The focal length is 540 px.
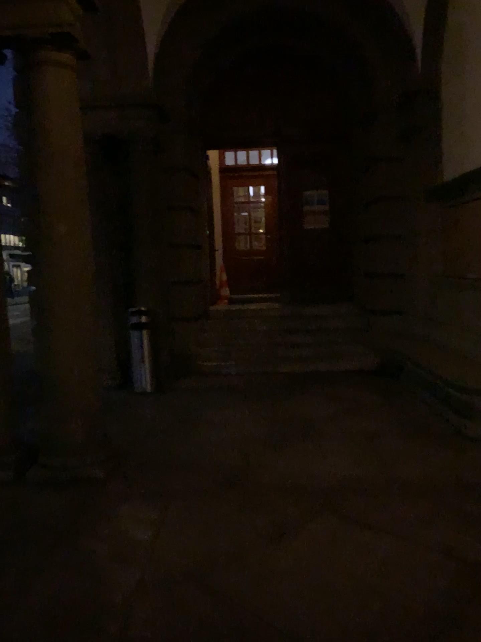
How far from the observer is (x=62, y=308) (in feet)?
12.3

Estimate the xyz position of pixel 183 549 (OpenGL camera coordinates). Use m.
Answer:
(-0.30, -1.24, -2.82)

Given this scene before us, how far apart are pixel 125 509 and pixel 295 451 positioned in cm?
144

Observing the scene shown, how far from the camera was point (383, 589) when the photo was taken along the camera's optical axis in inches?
94.7

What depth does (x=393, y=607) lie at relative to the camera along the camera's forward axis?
2.28 metres

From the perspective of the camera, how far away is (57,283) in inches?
147

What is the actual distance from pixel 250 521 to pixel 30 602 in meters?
1.22

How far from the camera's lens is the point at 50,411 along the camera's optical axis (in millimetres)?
3896

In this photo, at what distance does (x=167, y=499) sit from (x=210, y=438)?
3.77ft

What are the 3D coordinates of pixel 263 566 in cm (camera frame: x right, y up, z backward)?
(12, -124, -262)

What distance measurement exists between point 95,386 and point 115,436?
85 cm

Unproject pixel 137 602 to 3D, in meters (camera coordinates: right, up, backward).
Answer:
(-0.45, -1.28, -2.39)

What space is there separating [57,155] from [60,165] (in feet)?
0.22

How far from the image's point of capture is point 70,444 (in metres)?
3.90

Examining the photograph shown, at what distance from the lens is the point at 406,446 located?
4.14 metres

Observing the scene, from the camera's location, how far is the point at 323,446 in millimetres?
4242

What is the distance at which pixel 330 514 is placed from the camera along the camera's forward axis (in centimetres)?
313
